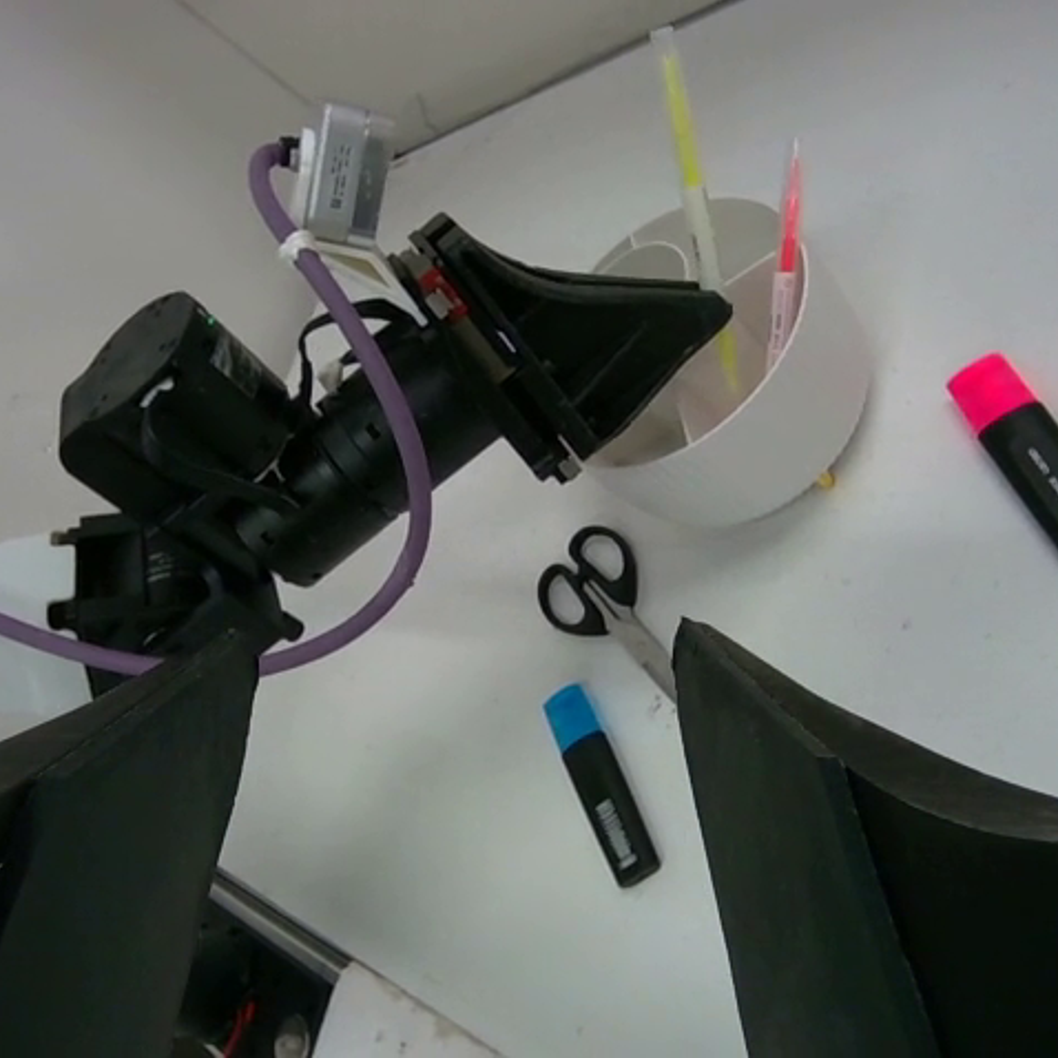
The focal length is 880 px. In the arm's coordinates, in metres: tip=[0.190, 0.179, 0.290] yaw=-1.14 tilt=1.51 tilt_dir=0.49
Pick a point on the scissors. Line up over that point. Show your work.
Scissors: at (605, 594)
Going straight down, the gripper lands at: (984, 902)
Offset right in the image: about -0.142 m
Offset up in the image: about 0.183 m
Image right, in the arm's axes = (cos(yaw), sin(yaw)) = (cos(-1.14), sin(-1.14)) = (0.418, -0.909)
Image up, in the arm's axes = (-sin(yaw), cos(yaw)) = (0.909, 0.418)
Move = offset right * image right + offset up * image up = -0.142 * (0.418, -0.909) + 0.183 * (0.909, 0.418) = (0.107, 0.206) m
Target = tip + move = (0.190, 0.179) + (0.107, 0.206) = (0.297, 0.385) m
Length of the move = sqrt(0.107^2 + 0.206^2) = 0.232 m
Lined up already (within 0.02 m)? 0.232 >= 0.02, so no
